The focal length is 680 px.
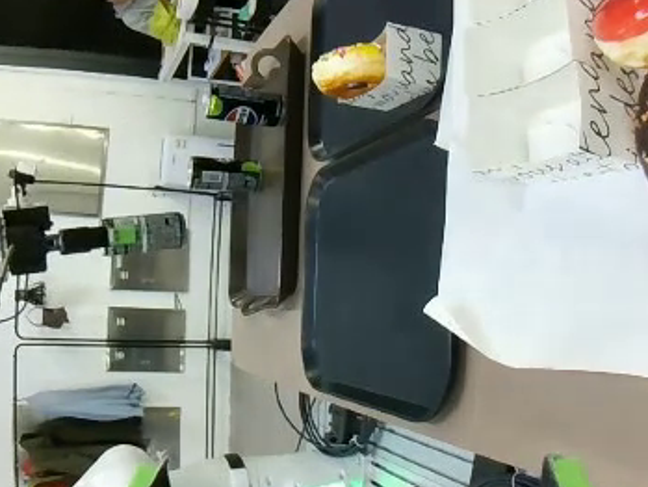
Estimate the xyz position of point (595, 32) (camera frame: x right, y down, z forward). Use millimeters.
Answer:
(140, -112, 323)

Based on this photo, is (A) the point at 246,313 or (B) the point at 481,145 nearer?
(B) the point at 481,145

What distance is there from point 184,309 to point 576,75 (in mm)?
4107

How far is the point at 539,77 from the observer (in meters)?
0.393

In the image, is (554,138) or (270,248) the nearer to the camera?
(554,138)

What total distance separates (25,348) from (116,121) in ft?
5.105

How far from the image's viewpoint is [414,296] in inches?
22.93

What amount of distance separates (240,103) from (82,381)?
3.527 meters

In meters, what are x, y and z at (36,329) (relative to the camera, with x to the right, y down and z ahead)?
(-1.806, 0.520, 3.968)

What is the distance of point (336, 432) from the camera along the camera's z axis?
99.7 centimetres

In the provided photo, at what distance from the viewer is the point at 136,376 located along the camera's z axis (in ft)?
13.648

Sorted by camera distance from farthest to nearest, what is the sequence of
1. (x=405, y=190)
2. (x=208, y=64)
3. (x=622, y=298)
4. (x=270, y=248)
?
(x=208, y=64) → (x=270, y=248) → (x=405, y=190) → (x=622, y=298)

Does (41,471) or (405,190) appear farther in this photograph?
(41,471)

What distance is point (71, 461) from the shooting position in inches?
155.95

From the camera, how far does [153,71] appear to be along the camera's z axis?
4.317m

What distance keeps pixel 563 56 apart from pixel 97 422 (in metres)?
4.186

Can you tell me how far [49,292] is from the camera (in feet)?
13.163

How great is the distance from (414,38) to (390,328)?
26.1 cm

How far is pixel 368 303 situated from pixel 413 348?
0.097 meters

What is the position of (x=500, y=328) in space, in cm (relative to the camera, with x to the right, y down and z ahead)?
(11.5, 5.4, 43.0)

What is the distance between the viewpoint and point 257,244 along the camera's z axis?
1008 millimetres

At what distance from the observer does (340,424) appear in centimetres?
98.7

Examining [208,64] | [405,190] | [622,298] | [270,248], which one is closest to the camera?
[622,298]
